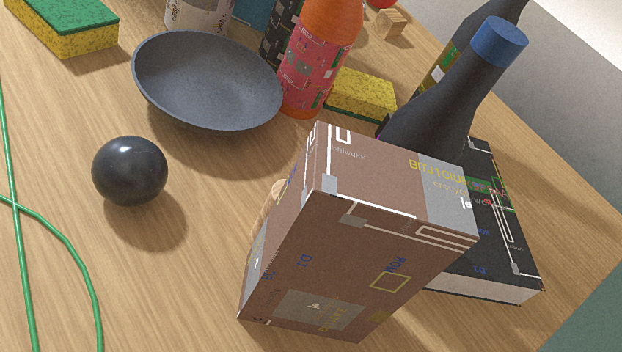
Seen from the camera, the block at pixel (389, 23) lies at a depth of 27.8 in.
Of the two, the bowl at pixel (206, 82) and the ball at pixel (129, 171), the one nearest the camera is the ball.
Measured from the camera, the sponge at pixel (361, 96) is 21.4 in away.
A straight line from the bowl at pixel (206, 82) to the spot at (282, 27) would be 4.2 in long.
